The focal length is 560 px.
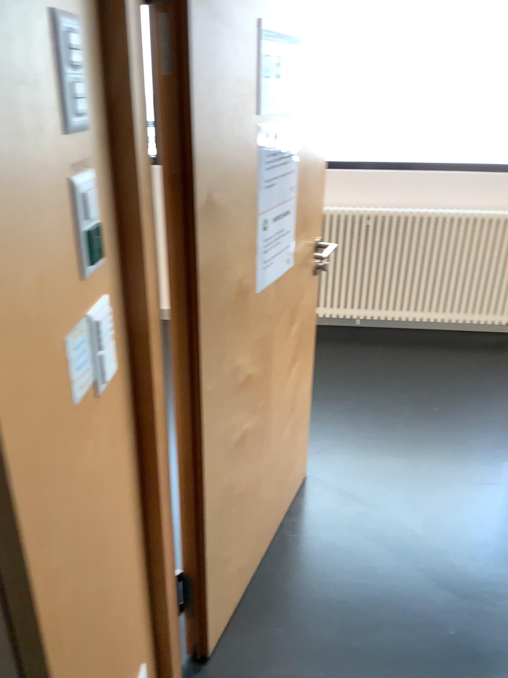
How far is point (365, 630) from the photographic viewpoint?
175 centimetres

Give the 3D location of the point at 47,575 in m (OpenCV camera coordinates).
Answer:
(-0.28, 0.33, 0.76)

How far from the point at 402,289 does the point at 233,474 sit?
245 cm

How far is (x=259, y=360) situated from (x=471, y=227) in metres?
2.41

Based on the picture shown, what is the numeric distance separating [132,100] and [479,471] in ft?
7.20

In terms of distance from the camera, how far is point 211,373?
1381 millimetres

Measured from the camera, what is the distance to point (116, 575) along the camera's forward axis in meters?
1.06

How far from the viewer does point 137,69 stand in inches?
37.0

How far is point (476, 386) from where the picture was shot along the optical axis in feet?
10.5

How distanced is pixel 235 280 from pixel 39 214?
746 mm

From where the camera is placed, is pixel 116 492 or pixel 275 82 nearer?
pixel 116 492

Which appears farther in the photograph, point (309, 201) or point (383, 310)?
point (383, 310)

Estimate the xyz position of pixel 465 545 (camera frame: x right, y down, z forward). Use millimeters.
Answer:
(789, 793, 2086)

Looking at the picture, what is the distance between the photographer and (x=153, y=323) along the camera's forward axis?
112 cm

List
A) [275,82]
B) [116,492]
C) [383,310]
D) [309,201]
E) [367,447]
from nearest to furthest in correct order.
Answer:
[116,492], [275,82], [309,201], [367,447], [383,310]

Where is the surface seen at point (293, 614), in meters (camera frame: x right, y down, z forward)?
(0.13, 0.91, 1.81)

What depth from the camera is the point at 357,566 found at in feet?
6.52

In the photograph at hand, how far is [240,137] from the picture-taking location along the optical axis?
4.22ft

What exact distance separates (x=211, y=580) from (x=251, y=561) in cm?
34

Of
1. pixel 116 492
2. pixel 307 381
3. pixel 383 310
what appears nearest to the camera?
pixel 116 492

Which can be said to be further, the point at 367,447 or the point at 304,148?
the point at 367,447

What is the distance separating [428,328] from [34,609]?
3436 mm

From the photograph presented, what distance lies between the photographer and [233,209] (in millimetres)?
1316
